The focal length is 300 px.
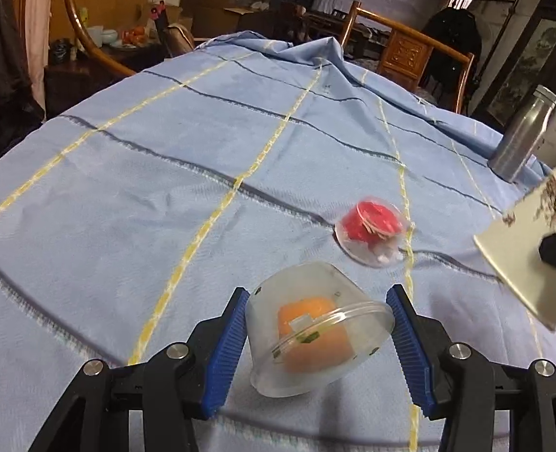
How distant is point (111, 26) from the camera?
1.528 metres

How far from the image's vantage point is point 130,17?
5.459 feet

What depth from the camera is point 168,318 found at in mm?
153

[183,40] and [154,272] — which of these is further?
[183,40]

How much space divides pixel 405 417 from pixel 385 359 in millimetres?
40

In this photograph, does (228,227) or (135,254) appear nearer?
(135,254)

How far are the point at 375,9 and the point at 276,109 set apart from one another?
503.3 cm

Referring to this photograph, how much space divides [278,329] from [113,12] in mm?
2342

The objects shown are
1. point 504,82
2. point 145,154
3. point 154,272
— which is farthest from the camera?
point 504,82

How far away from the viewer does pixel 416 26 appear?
3744 millimetres

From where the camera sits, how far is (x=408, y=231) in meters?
0.260

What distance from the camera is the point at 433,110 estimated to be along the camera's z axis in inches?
22.48

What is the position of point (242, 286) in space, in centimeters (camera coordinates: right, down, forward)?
(-2.2, 3.6, 18.0)

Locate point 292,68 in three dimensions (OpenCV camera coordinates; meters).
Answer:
(0.022, -0.317, 0.549)

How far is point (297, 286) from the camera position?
9.8 cm

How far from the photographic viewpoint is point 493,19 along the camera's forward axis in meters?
1.689

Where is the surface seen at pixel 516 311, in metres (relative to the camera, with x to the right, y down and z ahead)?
(0.225, 0.086, 0.213)

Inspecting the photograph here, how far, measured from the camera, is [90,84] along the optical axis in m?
0.729

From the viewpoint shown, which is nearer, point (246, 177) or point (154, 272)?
point (154, 272)

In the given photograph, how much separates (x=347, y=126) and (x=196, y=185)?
251 millimetres

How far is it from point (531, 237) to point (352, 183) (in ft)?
0.611

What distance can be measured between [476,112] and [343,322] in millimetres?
2453

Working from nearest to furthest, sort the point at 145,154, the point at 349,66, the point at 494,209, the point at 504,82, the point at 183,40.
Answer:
the point at 145,154 → the point at 494,209 → the point at 349,66 → the point at 183,40 → the point at 504,82
